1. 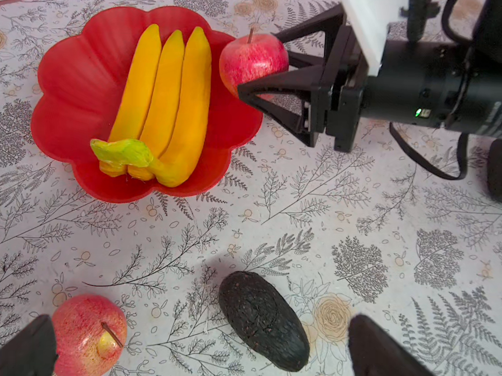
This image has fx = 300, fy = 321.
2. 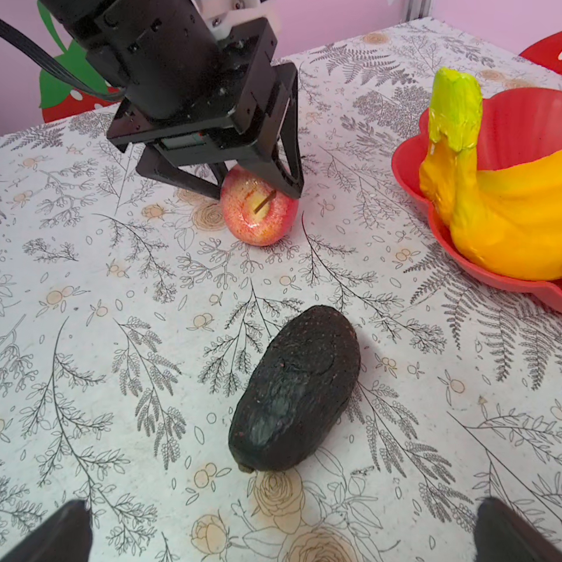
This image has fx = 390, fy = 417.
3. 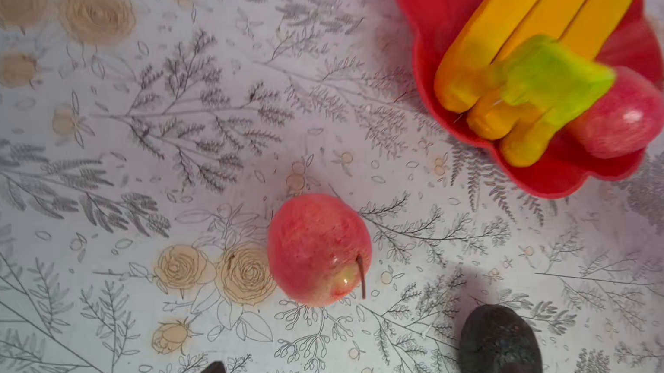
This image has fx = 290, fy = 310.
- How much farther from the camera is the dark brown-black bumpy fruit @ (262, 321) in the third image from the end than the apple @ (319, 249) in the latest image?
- 101 millimetres
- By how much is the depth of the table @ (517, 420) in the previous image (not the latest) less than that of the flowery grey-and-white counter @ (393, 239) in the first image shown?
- 112 millimetres
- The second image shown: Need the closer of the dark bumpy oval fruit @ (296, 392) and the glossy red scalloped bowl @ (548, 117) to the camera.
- the dark bumpy oval fruit
